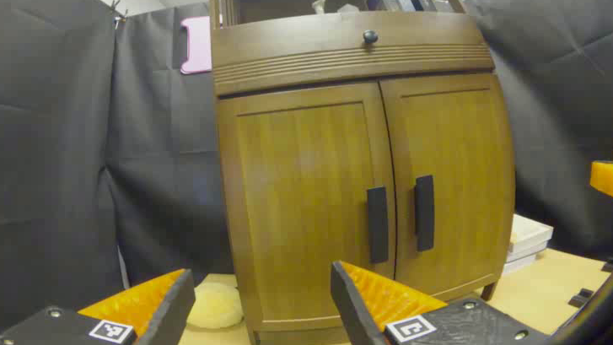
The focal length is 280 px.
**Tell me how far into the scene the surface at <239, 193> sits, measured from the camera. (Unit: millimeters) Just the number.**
325

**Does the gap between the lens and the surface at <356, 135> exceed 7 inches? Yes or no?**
Yes

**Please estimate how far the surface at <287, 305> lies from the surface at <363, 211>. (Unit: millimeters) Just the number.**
186

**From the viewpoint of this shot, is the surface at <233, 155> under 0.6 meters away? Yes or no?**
Yes

